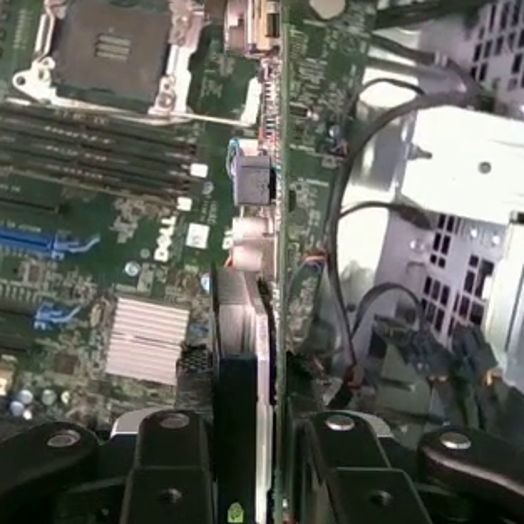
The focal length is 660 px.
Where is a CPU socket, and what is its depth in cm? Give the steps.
Location: (118, 39)
Opposite edges: (37, 33), (190, 55)
Size in the image = sqrt((190 - 37)**2 + (55 - 33)**2) = 155 px
Physical size ~ 8.7 cm
Depth = focal length * physical size / size in the image = 660 * 8.7 / 155 = 37.0 cm
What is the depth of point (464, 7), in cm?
39.1
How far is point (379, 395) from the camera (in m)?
0.31
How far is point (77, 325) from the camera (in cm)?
37.8
